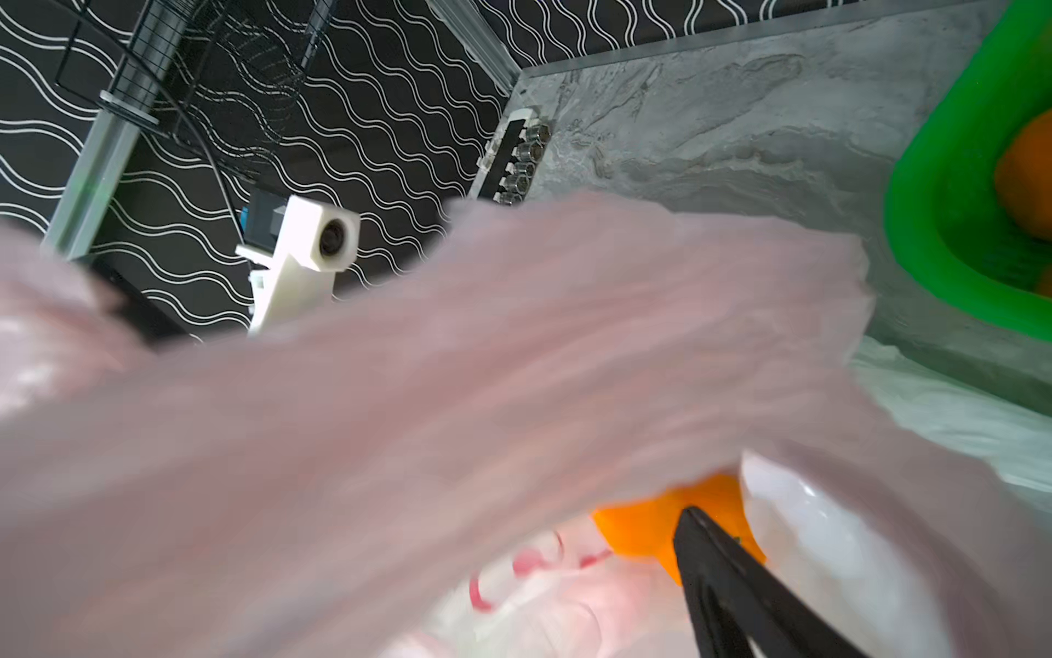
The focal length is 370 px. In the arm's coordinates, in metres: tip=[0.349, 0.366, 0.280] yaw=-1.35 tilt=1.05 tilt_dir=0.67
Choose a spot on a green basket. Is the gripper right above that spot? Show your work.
Green basket: at (944, 188)
Where the gripper would land: (720, 516)
Offset right in the picture ≈ 0.160 m
Offset up in the picture ≈ 0.157 m
Picture right, in the arm's axes = (cos(yaw), sin(yaw)) = (cos(-1.35), sin(-1.35)) = (0.219, -0.976)
Picture up, in the arm's axes = (-sin(yaw), cos(yaw)) = (0.976, 0.219)
Move = offset right × picture right + offset up × picture up = 0.160 × (0.219, -0.976) + 0.157 × (0.976, 0.219) = (0.188, -0.122) m
New position = tip + move = (0.349, 0.366) + (0.188, -0.122) = (0.537, 0.244) m
Length of the move = √(0.188² + (-0.122)²) = 0.224 m
Lined up (within 0.02 m)? 0.224 ≥ 0.02, so no
